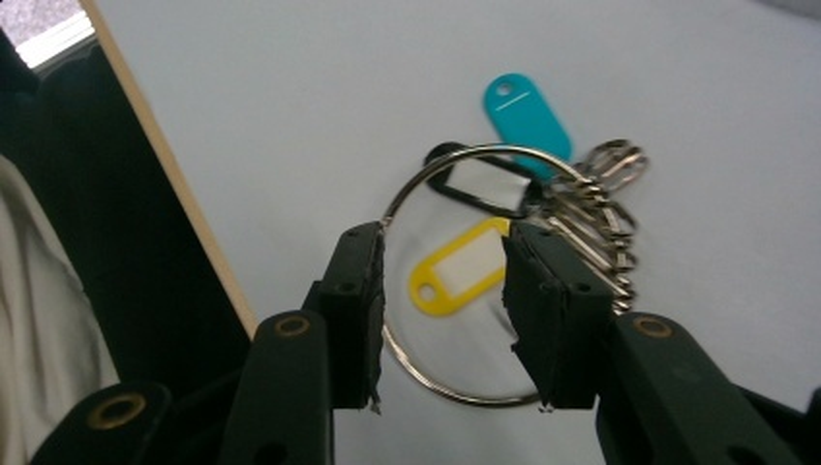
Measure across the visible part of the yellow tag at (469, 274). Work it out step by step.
Real size ≈ 2.2 cm
Edge pixels: (448, 242), (482, 292)
Size in the image = √((482 - 448)² + (292 - 242)²) = 60 px
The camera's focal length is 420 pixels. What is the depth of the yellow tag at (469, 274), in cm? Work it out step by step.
Depth = focal length · real size / size in the image = 420 · 2.2 / 60 = 15.4 cm
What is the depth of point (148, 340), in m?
0.241
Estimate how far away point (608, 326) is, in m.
0.072
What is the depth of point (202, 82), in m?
0.197
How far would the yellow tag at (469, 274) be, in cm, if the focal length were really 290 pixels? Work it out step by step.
Depth = focal length · real size / size in the image = 290 · 2.2 / 60 = 10.6 cm
